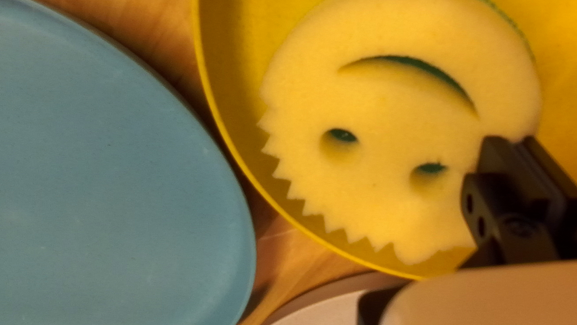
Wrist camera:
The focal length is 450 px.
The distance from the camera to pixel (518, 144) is 5.4 in.
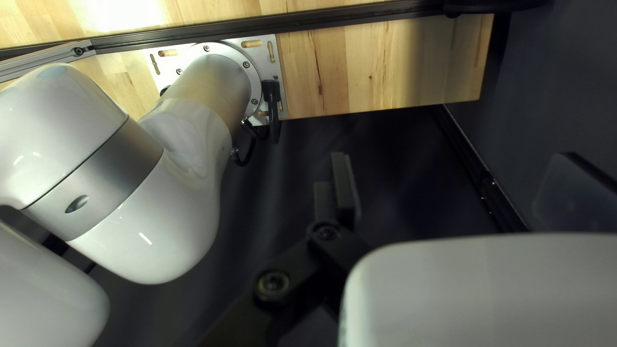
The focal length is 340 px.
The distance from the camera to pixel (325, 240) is 3.9 in.
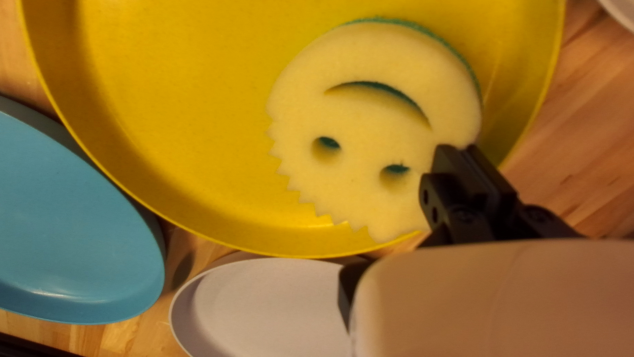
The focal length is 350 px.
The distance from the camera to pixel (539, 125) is 7.8 in.
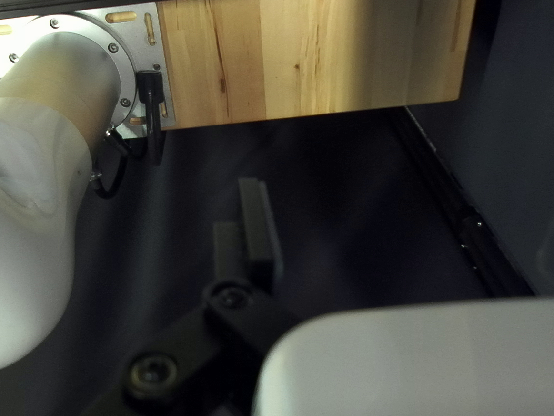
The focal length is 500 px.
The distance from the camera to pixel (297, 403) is 2.7 in.
